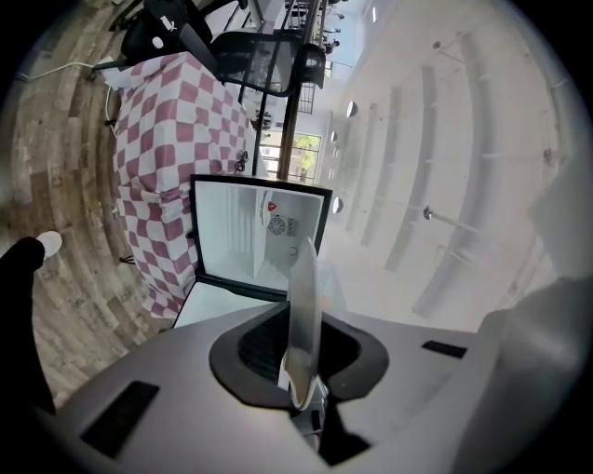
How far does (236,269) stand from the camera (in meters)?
0.585

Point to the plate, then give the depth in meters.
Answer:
[303,310], 0.092 meters

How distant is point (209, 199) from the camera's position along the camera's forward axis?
1.535ft

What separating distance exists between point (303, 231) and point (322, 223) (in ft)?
0.779

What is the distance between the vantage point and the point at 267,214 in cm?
56.6

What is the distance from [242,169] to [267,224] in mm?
461

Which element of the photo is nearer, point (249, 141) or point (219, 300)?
point (219, 300)

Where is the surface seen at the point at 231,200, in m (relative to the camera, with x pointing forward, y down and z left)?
(0.603, -0.168, 0.301)

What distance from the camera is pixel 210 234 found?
0.518 meters

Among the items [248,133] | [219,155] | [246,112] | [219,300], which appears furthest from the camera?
[248,133]

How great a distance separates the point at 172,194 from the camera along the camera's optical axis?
0.345 m

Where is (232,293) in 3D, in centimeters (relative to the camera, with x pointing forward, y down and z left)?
(46.3, 20.6, 23.2)

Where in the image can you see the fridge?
(257, 237)

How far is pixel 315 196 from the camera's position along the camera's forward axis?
393 mm

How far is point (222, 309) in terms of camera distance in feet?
1.392

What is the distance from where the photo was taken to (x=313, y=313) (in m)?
0.083

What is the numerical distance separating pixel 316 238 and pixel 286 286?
24.2 centimetres

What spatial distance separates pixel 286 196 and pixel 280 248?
10.12 inches

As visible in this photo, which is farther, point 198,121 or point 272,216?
point 272,216
